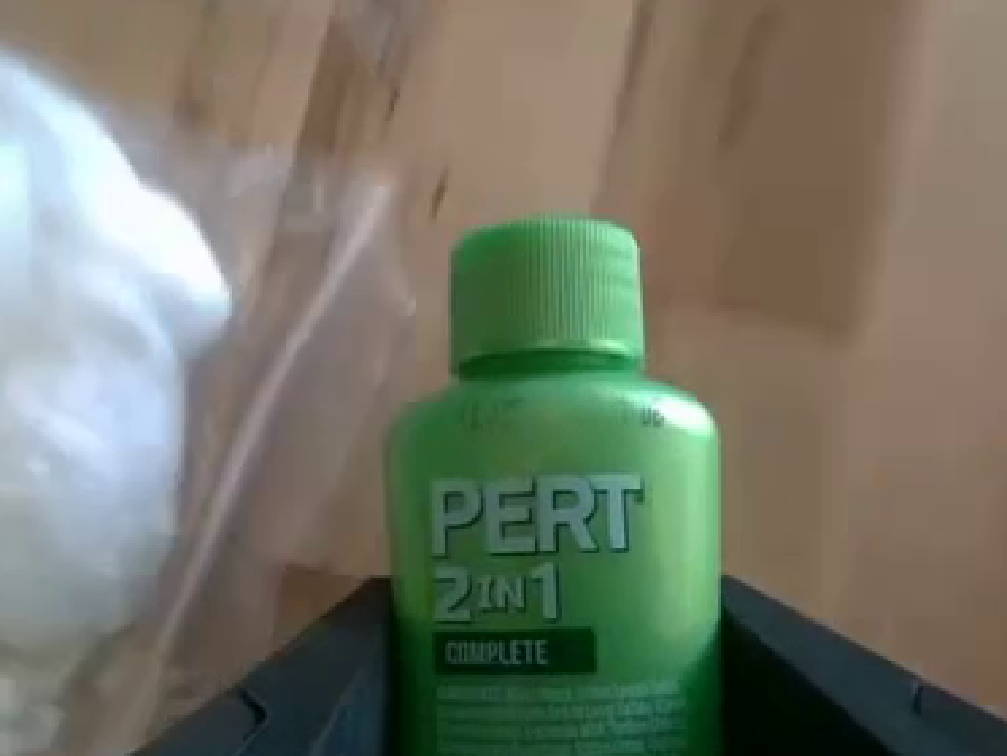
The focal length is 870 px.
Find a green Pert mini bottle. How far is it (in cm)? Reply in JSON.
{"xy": [552, 460], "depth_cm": 8.3}
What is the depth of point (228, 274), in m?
0.121
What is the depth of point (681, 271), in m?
0.128
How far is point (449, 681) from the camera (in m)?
0.085
